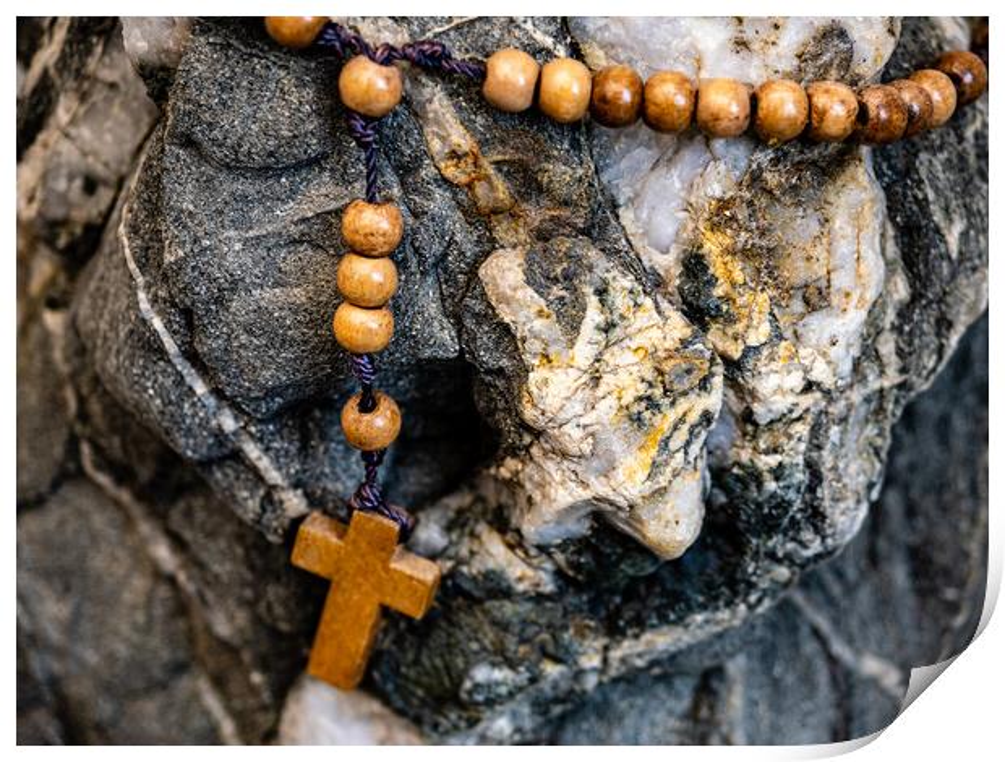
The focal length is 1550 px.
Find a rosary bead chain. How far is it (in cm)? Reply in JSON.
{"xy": [568, 104], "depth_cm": 19.1}
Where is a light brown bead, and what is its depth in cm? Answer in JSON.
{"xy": [564, 89], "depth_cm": 19.0}
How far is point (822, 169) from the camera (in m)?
0.204
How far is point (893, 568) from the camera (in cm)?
25.8
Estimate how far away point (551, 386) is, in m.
0.196
